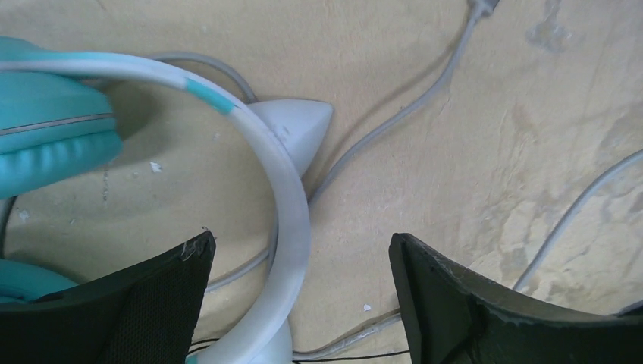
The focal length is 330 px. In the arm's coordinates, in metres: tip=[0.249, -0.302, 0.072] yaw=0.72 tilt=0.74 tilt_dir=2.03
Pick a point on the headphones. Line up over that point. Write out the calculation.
Headphones: pixel (61, 140)
Spot straight below the gripper: (299, 224)
Error right in the image ≈ -0.092 m
Error up in the image ≈ 0.044 m
Image right, in the arm's axes = (cos(yaw), sin(yaw)) = (cos(0.72), sin(0.72)) = (0.752, 0.659)
Image up, in the arm's axes = (-sin(yaw), cos(yaw)) = (-0.659, 0.752)
Move = error right × image right + error up × image up = -0.092 × (0.752, 0.659) + 0.044 × (-0.659, 0.752) = (-0.098, -0.028) m
New position = tip + move = (0.249, -0.302) + (-0.098, -0.028) = (0.151, -0.330) m
Length of the move = √((-0.098)² + (-0.028)²) = 0.102 m
Lined up to begin with (within 0.02 m)? 0.102 ≥ 0.02, so no
